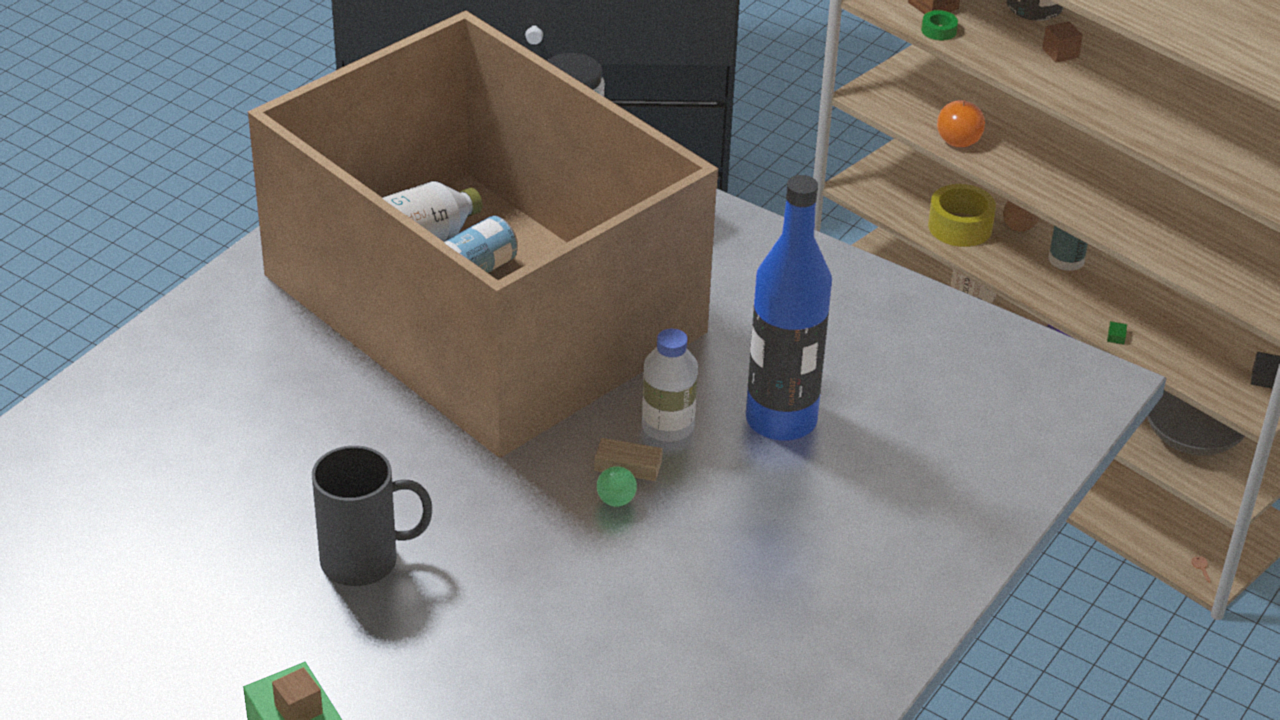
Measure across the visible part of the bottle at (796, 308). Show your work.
Real span ~ 7.3 cm
Edge pixels: (754, 304), (828, 311)
Apparent span = sqrt((828 - 754)**2 + (311 - 304)**2) = 74 px
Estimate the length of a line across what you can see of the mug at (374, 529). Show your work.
Real span ~ 12.8 cm
Edge pixels: (368, 447), (379, 579)
Apparent span = sqrt((379 - 368)**2 + (579 - 447)**2) = 132 px
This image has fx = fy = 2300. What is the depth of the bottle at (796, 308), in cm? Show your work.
Depth = focal length * real span / apparent span = 2300 * 7.3 / 74 = 226.9 cm
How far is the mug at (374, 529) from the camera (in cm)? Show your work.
Depth = focal length * real span / apparent span = 2300 * 12.8 / 132 = 223.0 cm
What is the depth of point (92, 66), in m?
4.508
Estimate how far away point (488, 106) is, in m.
2.609
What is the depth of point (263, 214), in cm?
249.5
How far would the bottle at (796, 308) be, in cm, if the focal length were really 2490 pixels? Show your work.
Depth = focal length * real span / apparent span = 2490 * 7.3 / 74 = 245.6 cm
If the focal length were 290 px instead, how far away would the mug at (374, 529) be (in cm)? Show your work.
Depth = focal length * real span / apparent span = 290 * 12.8 / 132 = 28.1 cm
